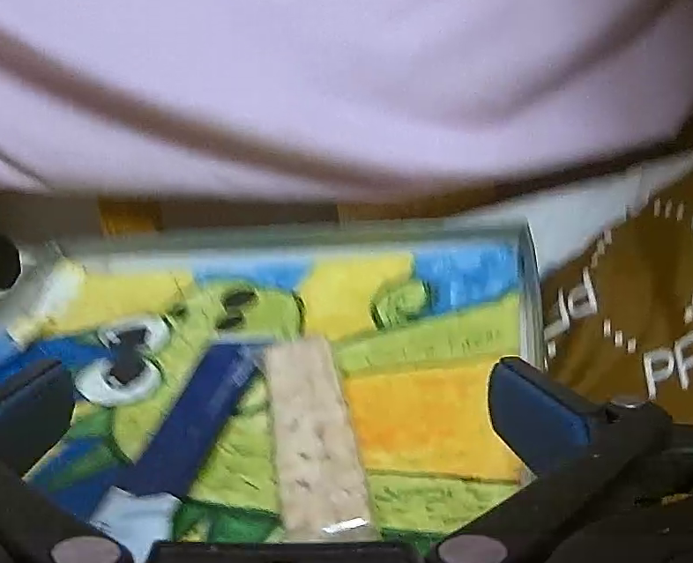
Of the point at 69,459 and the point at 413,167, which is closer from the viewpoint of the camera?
the point at 69,459

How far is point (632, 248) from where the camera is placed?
12.89 inches

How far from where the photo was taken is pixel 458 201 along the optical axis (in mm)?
444

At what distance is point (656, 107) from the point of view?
40.9 cm

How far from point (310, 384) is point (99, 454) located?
0.121 m

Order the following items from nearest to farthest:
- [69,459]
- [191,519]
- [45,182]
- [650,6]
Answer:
[191,519] < [69,459] < [650,6] < [45,182]

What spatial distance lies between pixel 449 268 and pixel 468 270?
1.2cm

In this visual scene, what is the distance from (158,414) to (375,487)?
0.131 meters

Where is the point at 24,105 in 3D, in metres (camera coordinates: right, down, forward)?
(-0.240, -0.128, 0.438)

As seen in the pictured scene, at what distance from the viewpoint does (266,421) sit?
32.7 cm

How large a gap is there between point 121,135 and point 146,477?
254 millimetres

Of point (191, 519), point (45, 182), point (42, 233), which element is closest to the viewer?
point (191, 519)

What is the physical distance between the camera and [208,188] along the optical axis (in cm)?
45.1

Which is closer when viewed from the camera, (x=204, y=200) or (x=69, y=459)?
(x=69, y=459)

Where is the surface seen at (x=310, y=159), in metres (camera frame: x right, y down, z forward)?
(-0.023, -0.079, 0.422)

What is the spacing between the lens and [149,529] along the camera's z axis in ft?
0.849

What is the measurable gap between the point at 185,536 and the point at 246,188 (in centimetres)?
25.1

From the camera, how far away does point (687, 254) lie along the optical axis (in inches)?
11.93

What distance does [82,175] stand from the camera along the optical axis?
0.452 meters

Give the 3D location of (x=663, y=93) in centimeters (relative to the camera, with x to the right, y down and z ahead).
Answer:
(22.3, -12.3, 40.8)

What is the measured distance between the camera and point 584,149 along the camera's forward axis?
41.5 cm

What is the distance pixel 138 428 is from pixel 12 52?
287 mm
